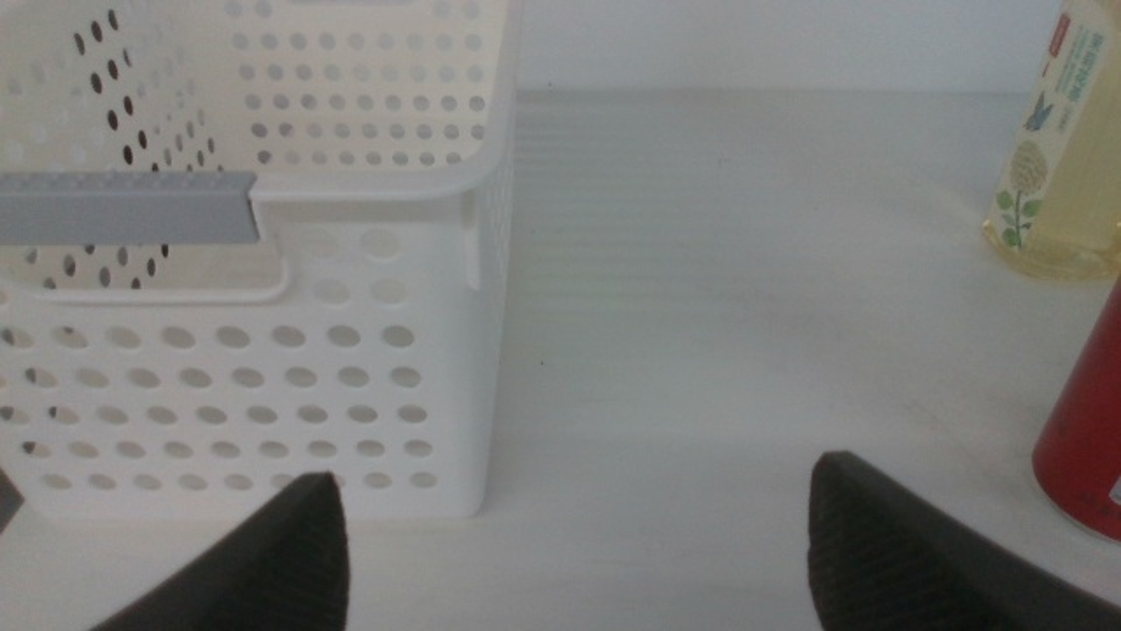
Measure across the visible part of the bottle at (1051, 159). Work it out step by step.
Physical size ≈ 11.8 cm
Opposite edges: (1051, 37), (1051, 277)
Apparent size = 277 - 37 = 240 px
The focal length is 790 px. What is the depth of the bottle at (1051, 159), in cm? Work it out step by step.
Depth = focal length · physical size / apparent size = 790 · 11.8 / 240 = 38.8 cm
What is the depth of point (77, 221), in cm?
19.3
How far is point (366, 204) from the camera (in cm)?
18.8
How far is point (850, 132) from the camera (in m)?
0.57
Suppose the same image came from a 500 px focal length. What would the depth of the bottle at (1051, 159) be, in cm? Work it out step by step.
Depth = focal length · physical size / apparent size = 500 · 11.8 / 240 = 24.6 cm
